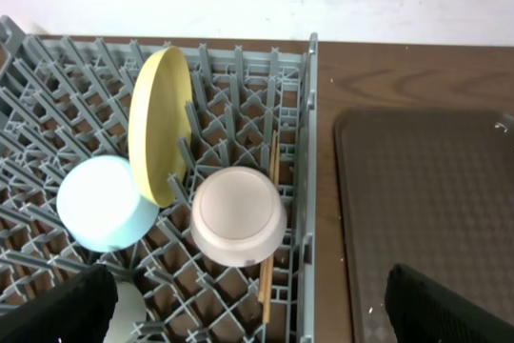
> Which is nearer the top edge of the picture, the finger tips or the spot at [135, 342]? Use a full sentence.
The finger tips are nearer the top of the picture than the spot at [135, 342].
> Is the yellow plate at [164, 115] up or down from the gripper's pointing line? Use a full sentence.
To aim directly at the yellow plate at [164, 115], the end effector must shift, in its own frame, down.
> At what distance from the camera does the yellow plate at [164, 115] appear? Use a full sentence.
The depth at the yellow plate is 14.3 inches.
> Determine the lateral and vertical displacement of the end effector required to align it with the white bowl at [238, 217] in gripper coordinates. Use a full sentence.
To center the white bowl at [238, 217] on the tool axis, the gripper moves 0.3 inches left and 4.8 inches down.
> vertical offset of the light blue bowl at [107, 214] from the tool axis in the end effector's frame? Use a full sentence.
For the arm to point straight at the light blue bowl at [107, 214], its up/down shift in the tool frame is 4.8 inches down.
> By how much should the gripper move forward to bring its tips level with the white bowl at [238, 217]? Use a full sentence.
The approach-axis offset between the TCP and the white bowl at [238, 217] is 8.3 inches.
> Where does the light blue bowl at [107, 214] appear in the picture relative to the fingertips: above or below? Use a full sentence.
In the picture, the light blue bowl at [107, 214] is above the fingertips.
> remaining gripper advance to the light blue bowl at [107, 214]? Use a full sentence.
Counting only the direction the gripper points, the light blue bowl at [107, 214] is ahead of the jaw tips by 8.5 inches.
